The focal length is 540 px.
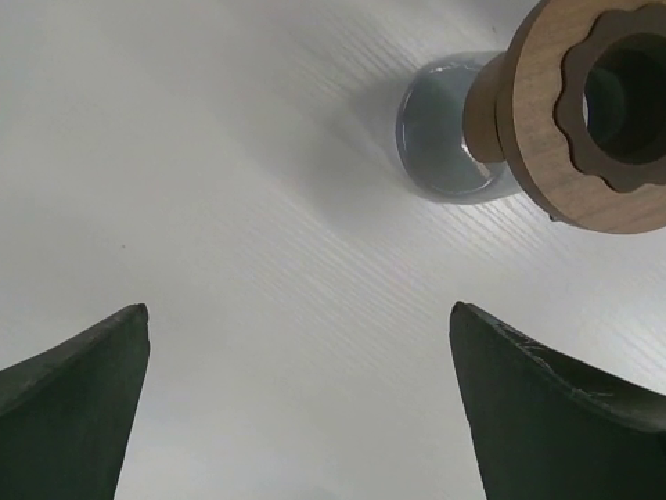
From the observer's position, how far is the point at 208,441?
33.1cm

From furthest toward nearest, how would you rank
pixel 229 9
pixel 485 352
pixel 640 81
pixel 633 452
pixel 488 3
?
pixel 488 3 → pixel 229 9 → pixel 640 81 → pixel 485 352 → pixel 633 452

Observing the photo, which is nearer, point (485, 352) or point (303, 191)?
point (485, 352)

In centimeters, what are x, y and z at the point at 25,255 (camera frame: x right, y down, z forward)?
(-17.2, 0.3, 29.2)

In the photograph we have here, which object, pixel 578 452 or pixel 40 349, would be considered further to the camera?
pixel 40 349

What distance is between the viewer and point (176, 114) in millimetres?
300

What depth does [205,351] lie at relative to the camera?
1.059 ft

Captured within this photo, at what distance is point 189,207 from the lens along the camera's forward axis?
1.014 feet

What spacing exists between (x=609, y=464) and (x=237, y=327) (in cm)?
26.9

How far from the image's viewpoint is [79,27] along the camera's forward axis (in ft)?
0.93

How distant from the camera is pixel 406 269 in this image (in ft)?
1.13

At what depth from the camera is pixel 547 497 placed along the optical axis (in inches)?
3.66

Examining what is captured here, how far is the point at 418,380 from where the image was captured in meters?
0.36

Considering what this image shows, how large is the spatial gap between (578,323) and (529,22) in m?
0.25

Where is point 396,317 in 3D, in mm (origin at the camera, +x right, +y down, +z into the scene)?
(40, 43, 348)

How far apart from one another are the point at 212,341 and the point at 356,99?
168mm

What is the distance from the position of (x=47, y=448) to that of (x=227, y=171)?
23.7cm

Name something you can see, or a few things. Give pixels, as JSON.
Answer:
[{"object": "wooden-collared glass vessel", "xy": [532, 122]}]
